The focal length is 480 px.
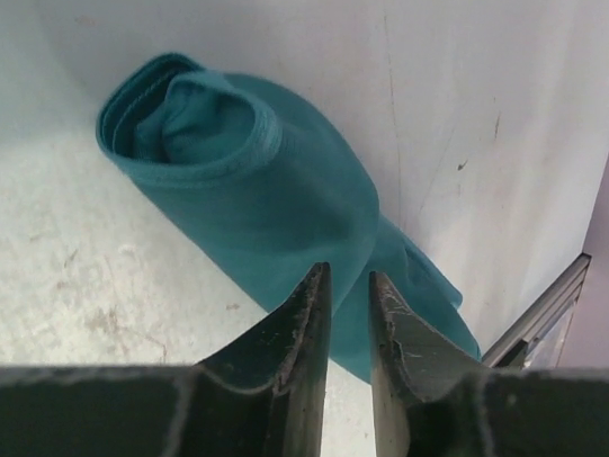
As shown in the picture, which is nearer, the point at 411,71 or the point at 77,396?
the point at 77,396

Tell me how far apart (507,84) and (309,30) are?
193 millimetres

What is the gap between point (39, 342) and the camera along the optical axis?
16.8 cm

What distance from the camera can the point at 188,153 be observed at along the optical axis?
163 mm

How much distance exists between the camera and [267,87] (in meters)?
0.187

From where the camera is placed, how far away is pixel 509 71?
0.321 meters

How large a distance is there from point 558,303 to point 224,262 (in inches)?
23.68

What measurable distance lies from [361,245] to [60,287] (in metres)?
0.110

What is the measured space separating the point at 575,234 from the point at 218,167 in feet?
1.923

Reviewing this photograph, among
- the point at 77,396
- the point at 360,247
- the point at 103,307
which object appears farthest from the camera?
the point at 360,247

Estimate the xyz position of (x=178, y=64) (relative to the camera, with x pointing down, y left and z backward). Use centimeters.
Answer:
(-5.4, 4.1, -16.2)

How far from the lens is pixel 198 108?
16.1 cm

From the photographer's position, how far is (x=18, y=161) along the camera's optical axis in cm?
14.4

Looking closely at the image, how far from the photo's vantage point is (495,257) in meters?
0.427

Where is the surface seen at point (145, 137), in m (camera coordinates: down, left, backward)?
(-0.029, 0.050, -0.160)

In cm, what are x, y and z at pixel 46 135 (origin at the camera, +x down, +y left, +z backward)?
(-2.7, 7.4, -14.7)

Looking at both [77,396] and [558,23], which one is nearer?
[77,396]

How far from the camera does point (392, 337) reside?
3.57 inches

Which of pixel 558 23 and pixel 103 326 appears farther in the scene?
pixel 558 23

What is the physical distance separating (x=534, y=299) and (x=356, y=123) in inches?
17.37

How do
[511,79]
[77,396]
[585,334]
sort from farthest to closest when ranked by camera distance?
[585,334] → [511,79] → [77,396]

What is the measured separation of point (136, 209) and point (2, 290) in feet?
0.149

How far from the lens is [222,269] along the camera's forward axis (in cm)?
20.6
